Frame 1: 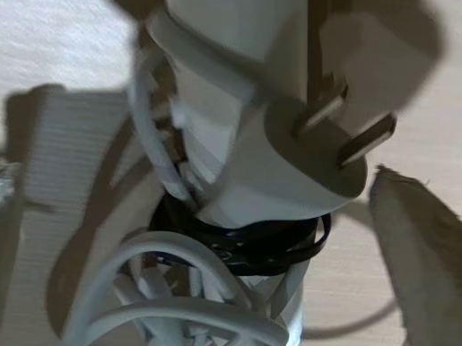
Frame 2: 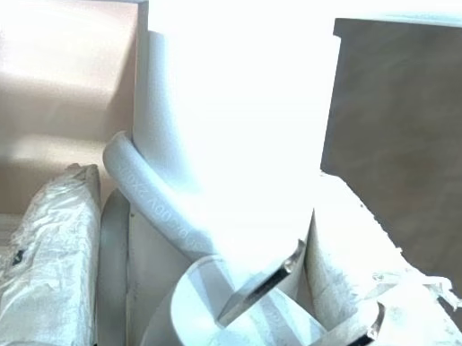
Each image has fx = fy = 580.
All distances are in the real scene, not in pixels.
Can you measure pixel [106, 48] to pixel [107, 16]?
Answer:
Approximately 2.5cm.
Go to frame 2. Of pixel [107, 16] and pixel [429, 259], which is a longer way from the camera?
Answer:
Pixel [107, 16].
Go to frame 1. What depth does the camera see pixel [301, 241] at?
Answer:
Approximately 16.4cm.
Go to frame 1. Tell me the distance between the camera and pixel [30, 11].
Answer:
Approximately 16.7cm.
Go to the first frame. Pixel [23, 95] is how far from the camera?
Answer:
Approximately 17.7cm.
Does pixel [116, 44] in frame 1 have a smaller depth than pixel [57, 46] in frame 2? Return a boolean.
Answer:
True
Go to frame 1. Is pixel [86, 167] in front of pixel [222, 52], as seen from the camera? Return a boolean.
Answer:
False
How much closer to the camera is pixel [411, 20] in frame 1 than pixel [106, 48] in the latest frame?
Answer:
29.8cm.
